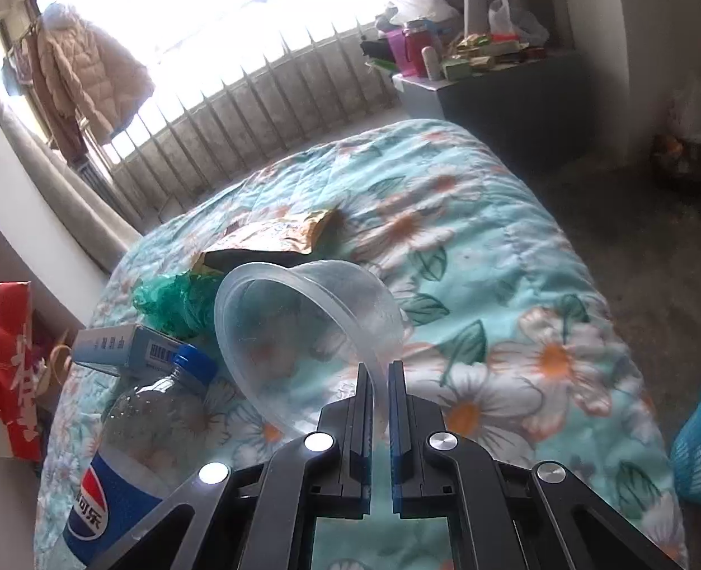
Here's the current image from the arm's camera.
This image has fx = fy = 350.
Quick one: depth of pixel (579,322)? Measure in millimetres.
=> 168mm
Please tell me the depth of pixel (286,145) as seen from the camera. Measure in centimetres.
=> 221.0cm
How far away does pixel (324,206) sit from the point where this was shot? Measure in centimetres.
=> 33.5cm
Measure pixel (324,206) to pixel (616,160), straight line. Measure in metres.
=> 1.219m
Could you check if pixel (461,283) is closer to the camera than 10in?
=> Yes
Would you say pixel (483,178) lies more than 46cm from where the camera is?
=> No
